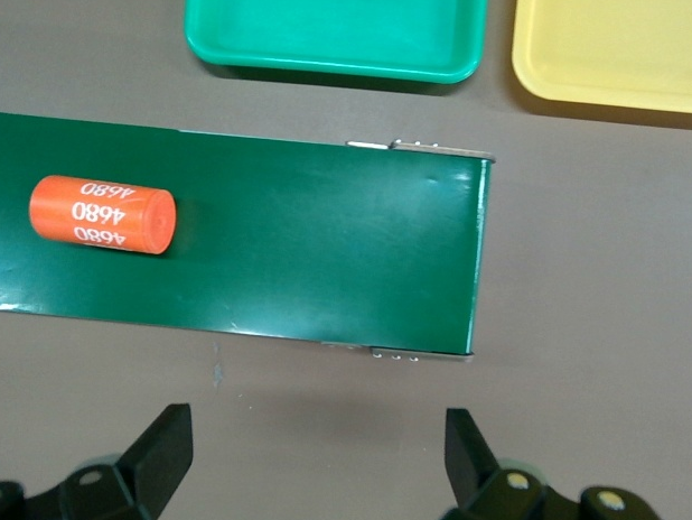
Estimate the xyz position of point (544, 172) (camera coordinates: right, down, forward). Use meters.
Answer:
(0.180, -0.080, 0.390)

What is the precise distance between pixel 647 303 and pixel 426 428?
237 mm

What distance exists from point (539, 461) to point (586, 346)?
117 mm

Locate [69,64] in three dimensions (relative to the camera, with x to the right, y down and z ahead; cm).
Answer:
(-25.0, -17.7, 39.2)

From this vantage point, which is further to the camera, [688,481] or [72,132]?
[688,481]

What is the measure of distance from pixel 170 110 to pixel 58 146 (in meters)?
0.102

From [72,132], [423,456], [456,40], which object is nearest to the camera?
[72,132]

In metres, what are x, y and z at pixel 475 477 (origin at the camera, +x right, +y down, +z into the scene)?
(0.034, 0.058, 0.114)

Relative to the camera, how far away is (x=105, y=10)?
389mm

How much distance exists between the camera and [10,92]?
0.394 m

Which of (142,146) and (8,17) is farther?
(8,17)

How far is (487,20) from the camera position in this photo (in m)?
0.383

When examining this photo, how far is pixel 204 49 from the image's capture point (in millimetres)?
366

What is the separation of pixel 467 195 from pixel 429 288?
7.6 centimetres

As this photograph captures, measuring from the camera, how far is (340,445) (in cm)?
40.7

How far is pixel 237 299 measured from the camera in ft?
1.075

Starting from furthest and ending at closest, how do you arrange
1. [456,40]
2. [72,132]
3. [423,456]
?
[423,456] > [456,40] > [72,132]

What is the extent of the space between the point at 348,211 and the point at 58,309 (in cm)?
23.3

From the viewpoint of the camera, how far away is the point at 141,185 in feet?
1.069

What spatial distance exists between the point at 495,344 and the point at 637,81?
0.885 feet

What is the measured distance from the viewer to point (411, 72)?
0.363 m

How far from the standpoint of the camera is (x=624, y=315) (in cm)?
39.6

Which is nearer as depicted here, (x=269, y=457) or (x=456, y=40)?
(x=456, y=40)
